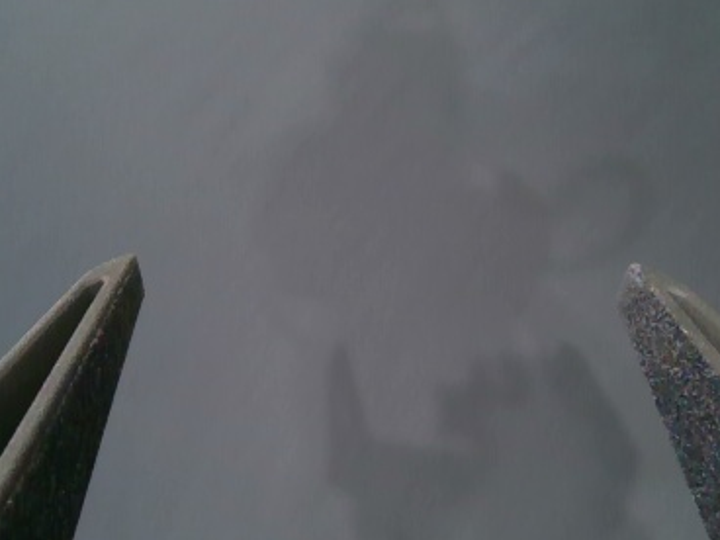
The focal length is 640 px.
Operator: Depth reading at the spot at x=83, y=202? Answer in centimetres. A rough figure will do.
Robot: Approximately 33 centimeters
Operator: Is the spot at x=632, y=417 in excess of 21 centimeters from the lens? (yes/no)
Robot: Yes
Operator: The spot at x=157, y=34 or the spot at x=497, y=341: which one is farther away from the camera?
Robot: The spot at x=157, y=34
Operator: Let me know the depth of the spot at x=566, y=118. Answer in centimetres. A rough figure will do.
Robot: Approximately 29 centimeters
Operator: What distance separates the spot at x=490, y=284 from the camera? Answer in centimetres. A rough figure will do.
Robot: Approximately 29 centimeters
